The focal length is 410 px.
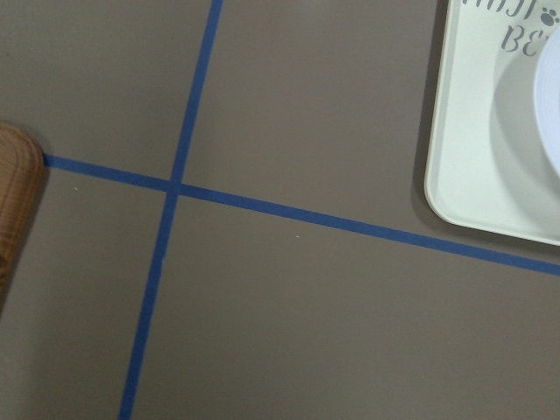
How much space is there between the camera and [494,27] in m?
0.399

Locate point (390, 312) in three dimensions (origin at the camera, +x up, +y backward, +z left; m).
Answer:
(-0.087, -0.354, -0.096)

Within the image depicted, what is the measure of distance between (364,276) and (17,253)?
292 mm

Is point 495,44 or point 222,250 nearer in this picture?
point 222,250

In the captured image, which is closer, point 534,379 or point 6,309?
point 6,309

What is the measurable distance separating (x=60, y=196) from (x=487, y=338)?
389 mm

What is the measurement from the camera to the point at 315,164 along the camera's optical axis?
366 mm

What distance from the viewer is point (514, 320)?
1.187 ft

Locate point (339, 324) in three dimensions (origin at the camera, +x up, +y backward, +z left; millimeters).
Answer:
(-96, -349, -50)

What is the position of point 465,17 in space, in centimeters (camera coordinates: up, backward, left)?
(19.1, -39.7, -18.2)

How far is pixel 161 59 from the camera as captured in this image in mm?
367

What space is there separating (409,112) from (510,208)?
128 mm

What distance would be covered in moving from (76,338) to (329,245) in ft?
0.730

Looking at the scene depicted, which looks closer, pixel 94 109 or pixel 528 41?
pixel 94 109

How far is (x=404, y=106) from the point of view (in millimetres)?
381

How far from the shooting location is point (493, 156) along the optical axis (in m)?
0.379

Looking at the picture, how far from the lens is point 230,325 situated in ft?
1.118

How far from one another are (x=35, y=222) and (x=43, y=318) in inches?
3.10

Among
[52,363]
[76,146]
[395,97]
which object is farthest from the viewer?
[395,97]

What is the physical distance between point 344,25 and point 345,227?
0.634ft

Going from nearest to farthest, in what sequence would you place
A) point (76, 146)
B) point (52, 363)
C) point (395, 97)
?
point (52, 363)
point (76, 146)
point (395, 97)

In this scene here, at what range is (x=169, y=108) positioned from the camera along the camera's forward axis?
36.2 centimetres

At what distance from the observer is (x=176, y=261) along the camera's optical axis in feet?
1.131
